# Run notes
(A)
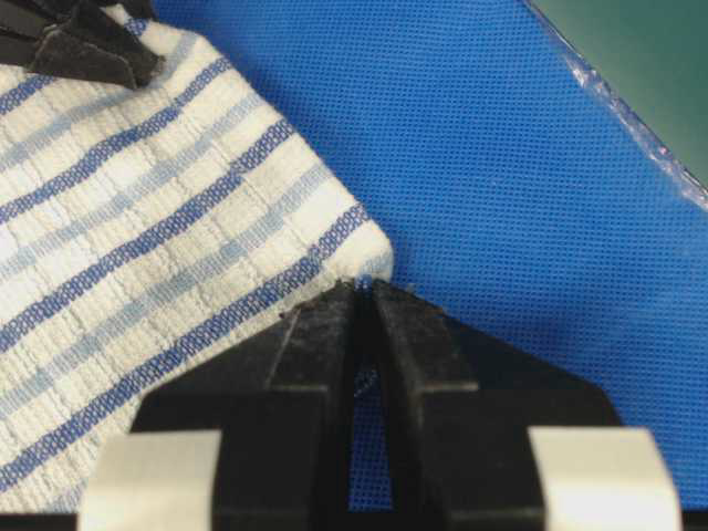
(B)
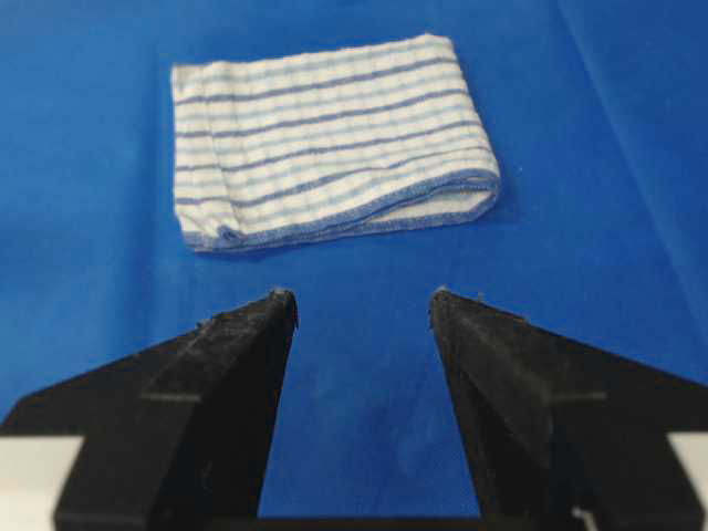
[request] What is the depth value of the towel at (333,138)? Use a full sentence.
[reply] The camera sees the towel at (333,138) at a depth of 434 mm.
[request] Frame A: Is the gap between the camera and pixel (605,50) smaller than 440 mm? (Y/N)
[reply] Y
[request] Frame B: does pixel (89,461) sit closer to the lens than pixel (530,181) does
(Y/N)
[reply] Y
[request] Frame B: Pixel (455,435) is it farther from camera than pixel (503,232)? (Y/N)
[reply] N
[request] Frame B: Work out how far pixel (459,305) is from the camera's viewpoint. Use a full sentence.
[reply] Along the camera's viewing axis, pixel (459,305) is 135 mm out.
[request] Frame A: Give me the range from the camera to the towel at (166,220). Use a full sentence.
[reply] The image puts the towel at (166,220) at a depth of 167 mm.
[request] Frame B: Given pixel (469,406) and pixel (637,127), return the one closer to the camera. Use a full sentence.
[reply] Between pixel (469,406) and pixel (637,127), the lens is nearest to pixel (469,406).
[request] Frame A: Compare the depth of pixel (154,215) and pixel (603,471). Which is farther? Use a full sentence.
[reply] Of pixel (154,215) and pixel (603,471), the one farther from the camera is pixel (154,215).
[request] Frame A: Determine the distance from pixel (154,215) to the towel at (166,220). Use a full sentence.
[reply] The distance from pixel (154,215) to the towel at (166,220) is 3 mm.
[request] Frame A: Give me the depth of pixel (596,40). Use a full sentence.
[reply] Pixel (596,40) sits 181 mm from the camera.
